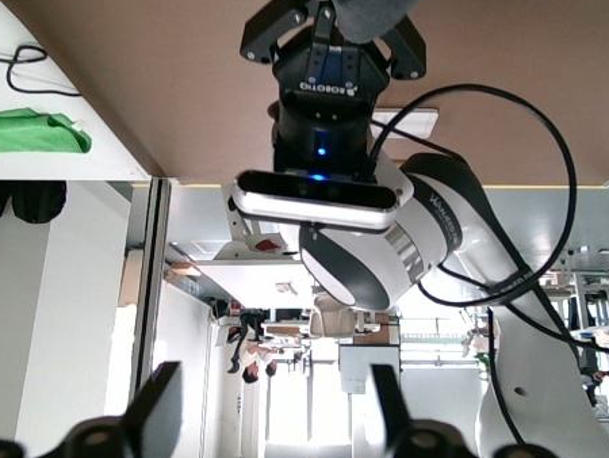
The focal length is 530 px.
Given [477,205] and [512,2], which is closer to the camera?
[477,205]

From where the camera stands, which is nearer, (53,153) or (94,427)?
(94,427)

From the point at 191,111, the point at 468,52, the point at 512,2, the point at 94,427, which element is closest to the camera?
the point at 94,427

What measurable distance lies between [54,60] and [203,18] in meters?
0.279

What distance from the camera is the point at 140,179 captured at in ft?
4.400

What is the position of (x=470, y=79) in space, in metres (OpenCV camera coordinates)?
(0.271, -0.245, 0.838)

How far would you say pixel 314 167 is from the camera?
0.412 meters

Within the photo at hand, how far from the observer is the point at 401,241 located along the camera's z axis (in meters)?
0.478

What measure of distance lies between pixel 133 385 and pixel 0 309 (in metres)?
1.639

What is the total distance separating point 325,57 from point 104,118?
0.762 m

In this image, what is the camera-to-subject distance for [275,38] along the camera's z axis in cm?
38.3

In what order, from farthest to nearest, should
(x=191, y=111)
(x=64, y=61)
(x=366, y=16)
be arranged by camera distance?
1. (x=191, y=111)
2. (x=64, y=61)
3. (x=366, y=16)

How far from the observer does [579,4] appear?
2.155ft

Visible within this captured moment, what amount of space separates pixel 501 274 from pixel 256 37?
1.172 feet

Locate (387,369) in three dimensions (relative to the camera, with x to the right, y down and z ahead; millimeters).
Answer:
(24, 40, 152)

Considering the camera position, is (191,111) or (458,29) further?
(191,111)

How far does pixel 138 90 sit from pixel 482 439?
2.449 feet

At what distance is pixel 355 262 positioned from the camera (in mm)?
459

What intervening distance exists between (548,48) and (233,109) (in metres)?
0.539

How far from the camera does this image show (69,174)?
4.317ft

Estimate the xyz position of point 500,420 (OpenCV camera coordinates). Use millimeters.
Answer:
(214, 209, 579)

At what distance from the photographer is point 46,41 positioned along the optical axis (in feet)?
2.522

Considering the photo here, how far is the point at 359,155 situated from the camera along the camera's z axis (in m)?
0.418
